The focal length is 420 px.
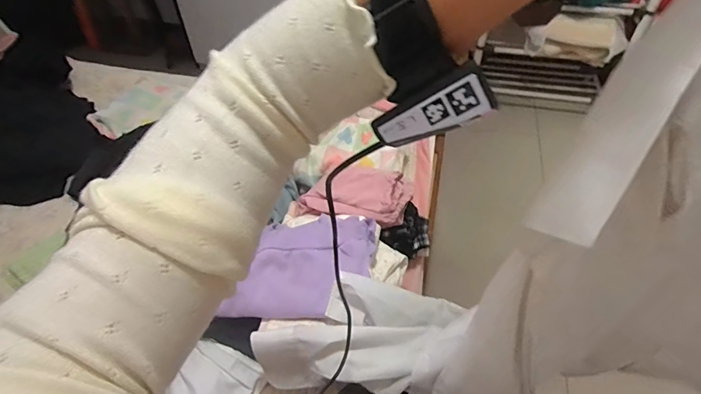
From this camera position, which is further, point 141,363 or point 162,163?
point 162,163

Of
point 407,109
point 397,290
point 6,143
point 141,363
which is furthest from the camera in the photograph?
point 6,143

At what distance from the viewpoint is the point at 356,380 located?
612 millimetres

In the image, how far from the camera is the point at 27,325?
0.174 metres

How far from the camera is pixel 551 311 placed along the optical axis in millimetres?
385

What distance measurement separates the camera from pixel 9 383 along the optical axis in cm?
15.8

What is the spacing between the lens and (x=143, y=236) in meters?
0.200

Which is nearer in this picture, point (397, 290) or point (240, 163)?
point (240, 163)

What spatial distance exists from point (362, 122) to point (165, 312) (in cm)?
88.7

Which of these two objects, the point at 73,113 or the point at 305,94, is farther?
the point at 73,113

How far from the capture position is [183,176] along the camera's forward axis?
0.700ft

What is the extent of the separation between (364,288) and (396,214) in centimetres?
20.0

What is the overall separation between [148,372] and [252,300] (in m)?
0.551

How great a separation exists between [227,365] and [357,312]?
10.52 inches

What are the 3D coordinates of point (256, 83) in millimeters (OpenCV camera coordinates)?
(-52, -62, 230)

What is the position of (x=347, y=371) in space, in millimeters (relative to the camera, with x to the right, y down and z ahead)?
(-5, 261, 629)

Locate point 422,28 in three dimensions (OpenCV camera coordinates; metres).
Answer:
(0.038, -0.088, 0.218)

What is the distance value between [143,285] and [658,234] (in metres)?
0.319

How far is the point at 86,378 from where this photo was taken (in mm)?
172

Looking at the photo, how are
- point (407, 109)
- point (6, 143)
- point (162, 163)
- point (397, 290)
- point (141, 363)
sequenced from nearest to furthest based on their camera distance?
point (141, 363), point (162, 163), point (407, 109), point (397, 290), point (6, 143)

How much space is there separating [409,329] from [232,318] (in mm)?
304

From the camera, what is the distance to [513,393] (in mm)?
485

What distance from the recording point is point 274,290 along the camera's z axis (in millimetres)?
721
